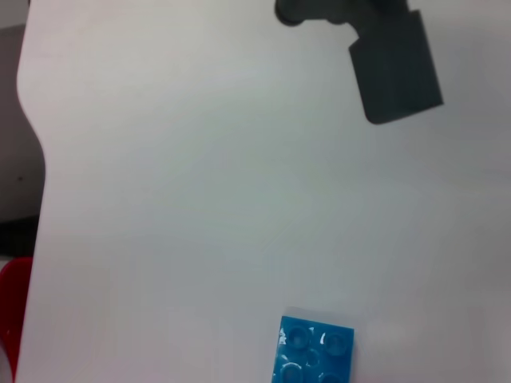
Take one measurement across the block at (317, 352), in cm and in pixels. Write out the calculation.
Real size ≈ 3.2 cm
Opposite edges: (276, 349), (352, 356)
Apparent size = √((352 − 276)² + (356 − 349)²) = 76 px
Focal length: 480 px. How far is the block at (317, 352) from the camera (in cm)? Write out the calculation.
Distance from the camera = focal length × real size ÷ apparent size = 480 × 3.2 ÷ 76 = 20.2 cm
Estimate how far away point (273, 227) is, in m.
0.228
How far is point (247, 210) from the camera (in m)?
0.231
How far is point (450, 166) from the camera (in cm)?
23.3
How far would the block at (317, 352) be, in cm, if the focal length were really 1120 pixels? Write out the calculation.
Distance from the camera = focal length × real size ÷ apparent size = 1120 × 3.2 ÷ 76 = 47.2 cm
